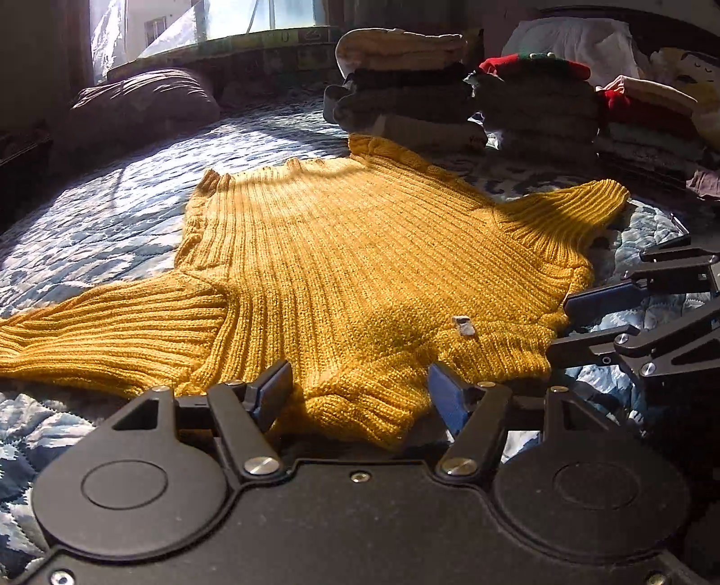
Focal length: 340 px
Q1. Which is closer to where the photo was taken from, the blue patterned quilt seen at (112, 216) or the yellow sweater seen at (360, 251)?
(A) the blue patterned quilt
(B) the yellow sweater
A1. B

Q2. Can you see whether pixel (250, 396) or pixel (475, 39) is farther from the camera?
(A) pixel (475, 39)
(B) pixel (250, 396)
A2. A

Q3. Pixel (512, 334) is it farther from camera than pixel (323, 15)?
(A) No
(B) Yes
A3. A

Q4. Range to pixel (360, 366)?
(A) 0.051 meters
(B) 0.153 meters
(C) 0.088 meters
A4. B

Q5. What's the distance to pixel (311, 308) from the camera position?
(A) 0.190 meters
(B) 0.103 meters
A5. A

Q6. Give me the depth of pixel (525, 308).
(A) 0.187 meters
(B) 0.268 meters
A6. A

Q7. What's the length of the vector from the blue patterned quilt seen at (112, 216) to pixel (512, 334)?
(A) 0.084 meters
(B) 0.280 meters
(C) 0.513 meters
(D) 0.153 meters
A7. C

